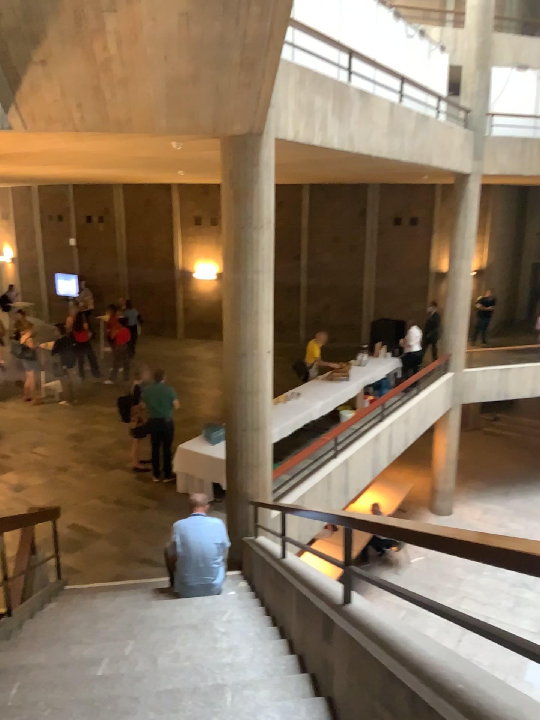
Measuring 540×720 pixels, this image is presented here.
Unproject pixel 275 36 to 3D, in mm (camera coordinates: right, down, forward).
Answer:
(50, -2351, 4496)

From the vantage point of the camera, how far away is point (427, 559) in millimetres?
2359

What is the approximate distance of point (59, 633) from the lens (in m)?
4.18

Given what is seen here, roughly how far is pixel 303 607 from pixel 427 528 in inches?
70.8

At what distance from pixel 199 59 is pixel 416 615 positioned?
160 inches

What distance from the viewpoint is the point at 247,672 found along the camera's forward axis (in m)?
3.19

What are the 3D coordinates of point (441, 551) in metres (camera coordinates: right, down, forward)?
(0.46, 0.53, 1.60)

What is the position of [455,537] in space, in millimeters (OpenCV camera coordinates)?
(476, 472, 1539)

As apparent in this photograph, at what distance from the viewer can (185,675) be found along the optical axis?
3188 millimetres

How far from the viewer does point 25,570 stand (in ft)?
15.8

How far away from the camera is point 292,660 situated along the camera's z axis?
11.0ft

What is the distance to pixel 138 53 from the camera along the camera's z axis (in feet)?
14.6

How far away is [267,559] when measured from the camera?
448 centimetres

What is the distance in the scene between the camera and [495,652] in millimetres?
1775

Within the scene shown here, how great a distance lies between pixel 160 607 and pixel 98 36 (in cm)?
431
